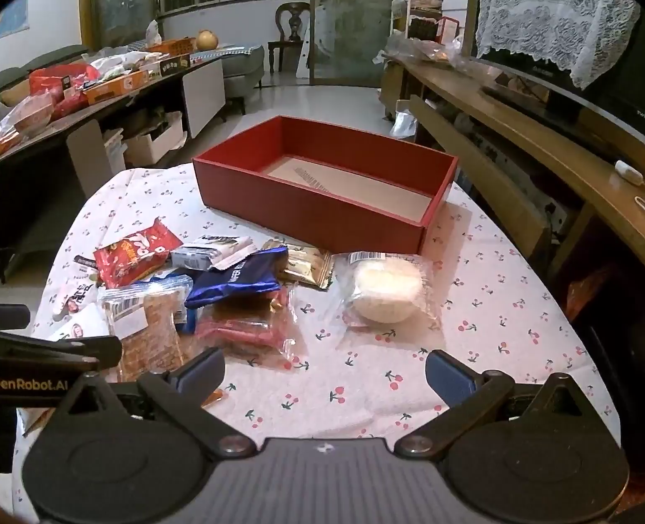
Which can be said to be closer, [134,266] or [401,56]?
[134,266]

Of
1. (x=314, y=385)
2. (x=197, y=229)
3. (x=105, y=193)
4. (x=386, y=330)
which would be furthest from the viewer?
(x=105, y=193)

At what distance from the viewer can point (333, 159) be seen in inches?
18.22

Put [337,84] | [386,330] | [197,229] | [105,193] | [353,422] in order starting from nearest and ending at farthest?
1. [353,422]
2. [386,330]
3. [197,229]
4. [105,193]
5. [337,84]

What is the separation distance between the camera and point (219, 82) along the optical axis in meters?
1.371

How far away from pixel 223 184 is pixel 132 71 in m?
1.011

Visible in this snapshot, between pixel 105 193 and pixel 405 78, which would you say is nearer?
pixel 105 193

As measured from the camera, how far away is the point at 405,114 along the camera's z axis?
1.036m

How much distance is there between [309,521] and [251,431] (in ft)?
0.592

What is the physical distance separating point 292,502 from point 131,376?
211mm

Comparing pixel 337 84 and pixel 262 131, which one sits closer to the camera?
pixel 262 131

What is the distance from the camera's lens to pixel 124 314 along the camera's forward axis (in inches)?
8.42

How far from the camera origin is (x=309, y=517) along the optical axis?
3.5 cm

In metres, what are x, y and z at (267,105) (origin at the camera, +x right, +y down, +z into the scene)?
(-0.367, -1.047, 1.859)

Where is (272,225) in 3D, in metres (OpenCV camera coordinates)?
(-0.056, -0.041, 0.345)

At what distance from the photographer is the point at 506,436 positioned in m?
0.050

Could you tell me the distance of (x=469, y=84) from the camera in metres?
0.690

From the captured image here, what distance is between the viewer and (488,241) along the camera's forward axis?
352mm

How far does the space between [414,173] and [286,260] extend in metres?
0.236

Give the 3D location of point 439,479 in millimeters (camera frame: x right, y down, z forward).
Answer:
(21, 38, 42)

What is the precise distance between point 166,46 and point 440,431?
2059 millimetres

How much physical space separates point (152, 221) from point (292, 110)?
1.635 meters

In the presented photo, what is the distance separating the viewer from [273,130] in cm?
45.7
